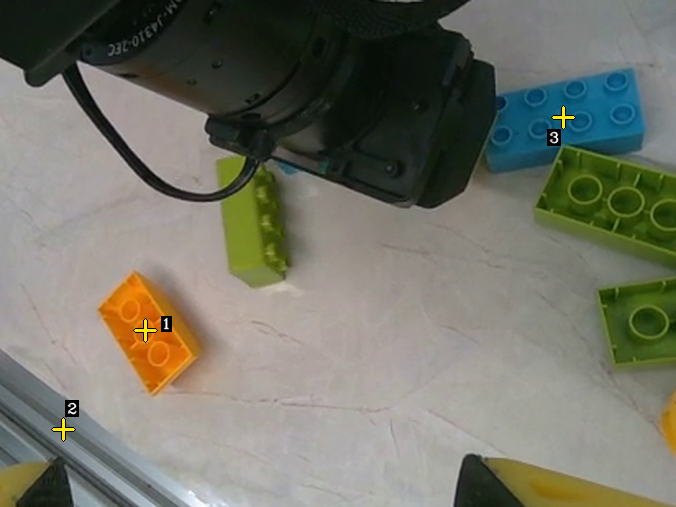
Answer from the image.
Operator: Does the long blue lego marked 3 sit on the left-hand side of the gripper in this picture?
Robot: no
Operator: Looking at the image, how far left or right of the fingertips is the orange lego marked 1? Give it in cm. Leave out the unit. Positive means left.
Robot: +6.0
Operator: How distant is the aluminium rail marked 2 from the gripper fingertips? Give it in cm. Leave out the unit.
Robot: 31.2
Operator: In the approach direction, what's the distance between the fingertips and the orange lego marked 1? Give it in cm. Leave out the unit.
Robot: 22.5
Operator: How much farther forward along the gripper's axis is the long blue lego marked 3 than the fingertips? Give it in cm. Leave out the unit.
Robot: 21.1
